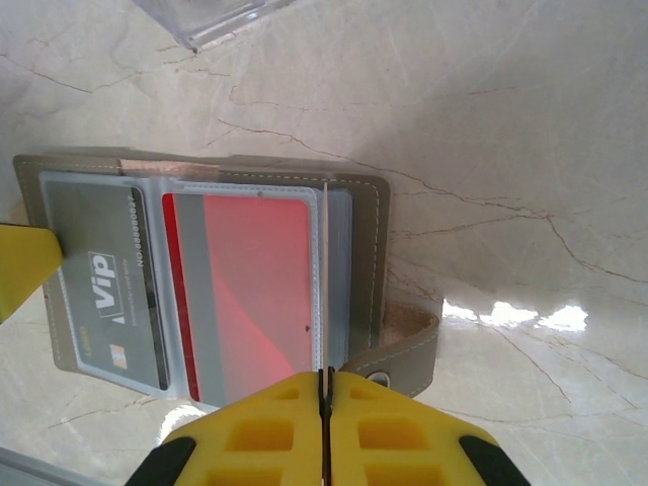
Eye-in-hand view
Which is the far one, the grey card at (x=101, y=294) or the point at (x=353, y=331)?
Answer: The grey card at (x=101, y=294) is the more distant one.
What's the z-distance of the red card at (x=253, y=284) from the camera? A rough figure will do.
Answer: That's 14 cm.
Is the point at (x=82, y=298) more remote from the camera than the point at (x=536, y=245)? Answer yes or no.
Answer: yes
